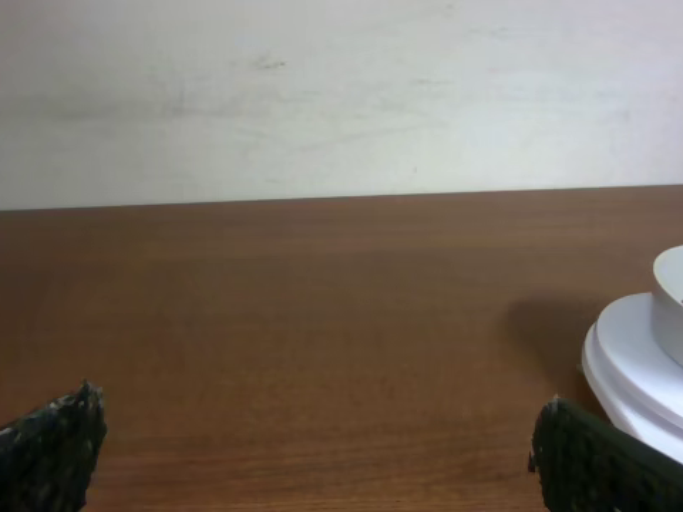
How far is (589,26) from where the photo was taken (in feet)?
1.794

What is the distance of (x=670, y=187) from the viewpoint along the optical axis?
0.641m

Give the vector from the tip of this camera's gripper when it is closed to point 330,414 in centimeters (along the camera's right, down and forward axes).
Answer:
(-0.3, 7.3, 21.6)

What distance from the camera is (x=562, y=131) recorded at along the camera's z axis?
605 mm

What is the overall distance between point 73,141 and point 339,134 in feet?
1.105

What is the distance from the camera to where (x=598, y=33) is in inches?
21.68

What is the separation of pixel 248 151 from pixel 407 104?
0.210 m

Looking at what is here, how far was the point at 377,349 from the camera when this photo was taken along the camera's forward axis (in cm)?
36.7

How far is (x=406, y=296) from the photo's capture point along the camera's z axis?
1.399 feet

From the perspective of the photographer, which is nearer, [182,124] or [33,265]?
[33,265]

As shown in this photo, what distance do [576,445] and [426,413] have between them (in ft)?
0.781

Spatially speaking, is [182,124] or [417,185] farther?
[417,185]

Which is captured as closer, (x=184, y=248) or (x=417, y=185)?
(x=184, y=248)

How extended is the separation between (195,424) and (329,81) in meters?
0.420

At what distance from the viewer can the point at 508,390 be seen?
328mm

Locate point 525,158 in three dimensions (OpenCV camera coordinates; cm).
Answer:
(24.4, -12.9, 61.9)

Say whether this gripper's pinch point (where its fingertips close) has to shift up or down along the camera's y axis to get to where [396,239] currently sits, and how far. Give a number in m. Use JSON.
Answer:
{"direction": "up", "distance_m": 0.052}

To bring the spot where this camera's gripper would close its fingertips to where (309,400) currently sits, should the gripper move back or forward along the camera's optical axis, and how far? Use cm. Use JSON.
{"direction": "forward", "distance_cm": 22.6}

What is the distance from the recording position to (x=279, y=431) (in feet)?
0.979

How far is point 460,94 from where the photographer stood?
57.6cm

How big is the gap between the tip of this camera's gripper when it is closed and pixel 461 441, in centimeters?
22.7

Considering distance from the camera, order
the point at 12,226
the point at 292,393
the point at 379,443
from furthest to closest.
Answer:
the point at 12,226 → the point at 292,393 → the point at 379,443

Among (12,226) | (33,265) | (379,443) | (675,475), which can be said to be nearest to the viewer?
(675,475)

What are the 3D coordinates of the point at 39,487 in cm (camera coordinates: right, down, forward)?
(-5.0, 3.8, 7.3)

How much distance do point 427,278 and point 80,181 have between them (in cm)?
46.5

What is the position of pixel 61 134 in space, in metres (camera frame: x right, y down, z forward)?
(-0.351, -0.153, 0.565)

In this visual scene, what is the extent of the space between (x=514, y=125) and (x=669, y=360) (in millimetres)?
387
